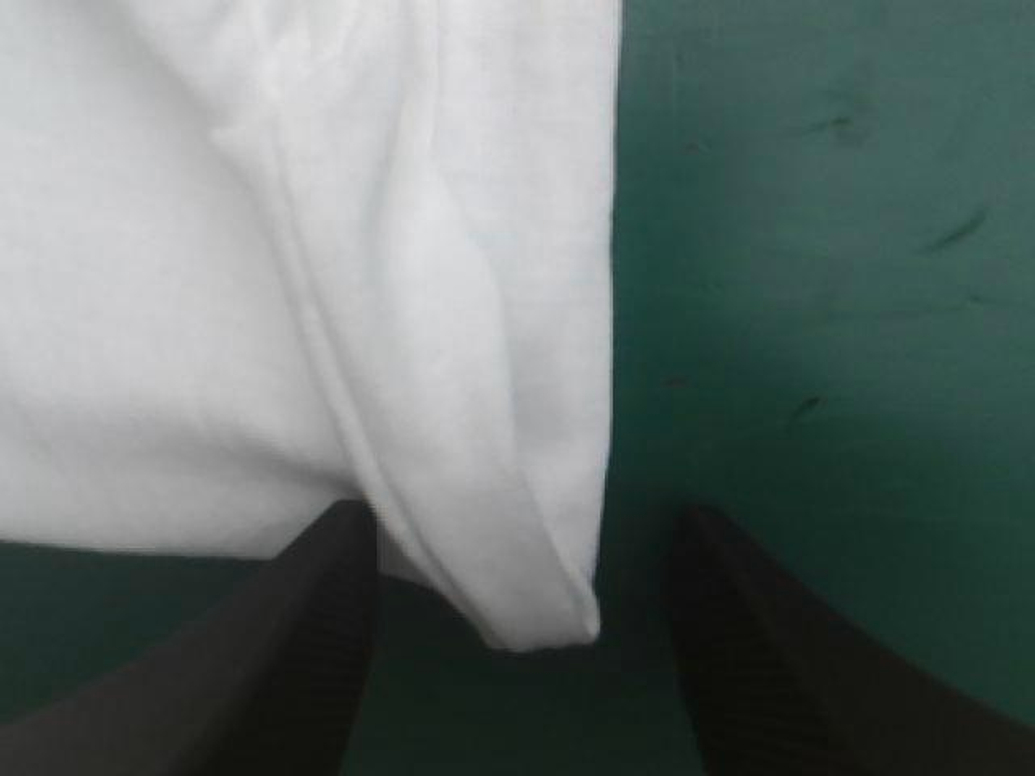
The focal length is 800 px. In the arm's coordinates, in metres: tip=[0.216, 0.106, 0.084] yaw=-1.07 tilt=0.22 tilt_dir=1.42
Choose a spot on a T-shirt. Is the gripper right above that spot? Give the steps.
T-shirt: pixel (534, 598)
Spot straight below the gripper: (524, 560)
Error right in the picture ≈ 0.003 m
Error up in the picture ≈ -0.003 m
Picture right, in the arm's axes = (cos(yaw), sin(yaw)) = (cos(-1.07), sin(-1.07)) = (0.480, -0.877)
Picture up, in the arm's axes = (-sin(yaw), cos(yaw)) = (0.877, 0.480)
Move = error right * picture right + error up * picture up = 0.003 * (0.480, -0.877) + (-0.003) * (0.877, 0.480) = (-0.001, -0.004) m
Goal = tip + move = (0.216, 0.106) + (-0.001, -0.004) = (0.215, 0.102) m
Distance to move = sqrt((-0.001)^2 + (-0.004)^2) = 0.004 m
Lined up (within 0.02 m)? 0.004 < 0.02, so yes
